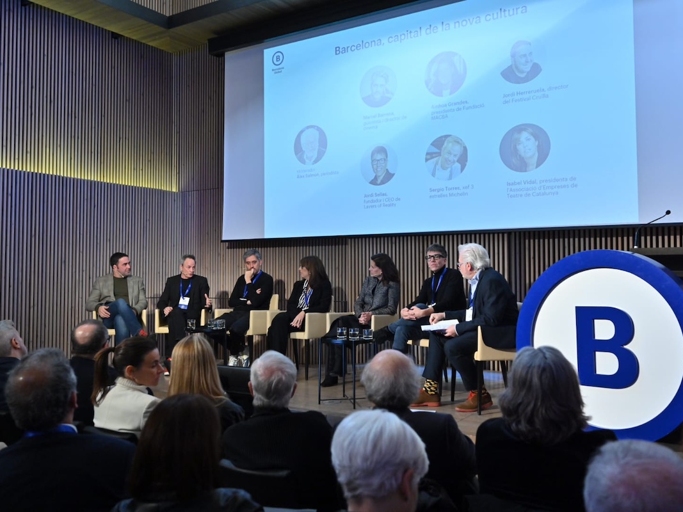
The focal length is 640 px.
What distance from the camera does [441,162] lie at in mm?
6546

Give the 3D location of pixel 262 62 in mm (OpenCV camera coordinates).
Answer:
(-1005, -2451, 8056)

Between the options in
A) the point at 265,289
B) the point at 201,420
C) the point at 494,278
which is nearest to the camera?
the point at 201,420

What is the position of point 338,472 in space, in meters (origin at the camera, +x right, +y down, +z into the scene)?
(-0.01, 0.44, 1.29)

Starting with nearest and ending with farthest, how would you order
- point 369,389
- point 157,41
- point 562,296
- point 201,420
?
point 201,420 < point 369,389 < point 562,296 < point 157,41

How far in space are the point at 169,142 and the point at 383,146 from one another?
3.67m

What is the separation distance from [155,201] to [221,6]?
2.75 m

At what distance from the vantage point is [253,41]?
8.06m

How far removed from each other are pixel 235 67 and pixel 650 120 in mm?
5115

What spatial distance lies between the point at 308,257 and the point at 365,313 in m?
1.02

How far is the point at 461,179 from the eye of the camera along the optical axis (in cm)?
641

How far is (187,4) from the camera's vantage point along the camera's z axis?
8.38 meters

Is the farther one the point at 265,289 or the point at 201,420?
the point at 265,289

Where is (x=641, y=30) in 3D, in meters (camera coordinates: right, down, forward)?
(2.58, -1.94, 5.49)

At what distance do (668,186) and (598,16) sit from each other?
5.40 ft

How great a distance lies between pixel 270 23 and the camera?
7.92 meters

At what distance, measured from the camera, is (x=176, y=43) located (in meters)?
8.79

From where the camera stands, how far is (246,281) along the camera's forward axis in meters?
7.36

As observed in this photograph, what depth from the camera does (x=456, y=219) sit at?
21.1ft

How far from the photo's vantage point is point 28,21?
760 centimetres

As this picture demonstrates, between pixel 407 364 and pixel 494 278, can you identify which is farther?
pixel 494 278

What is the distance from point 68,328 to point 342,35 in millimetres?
4792

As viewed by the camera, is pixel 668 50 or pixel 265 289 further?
pixel 265 289
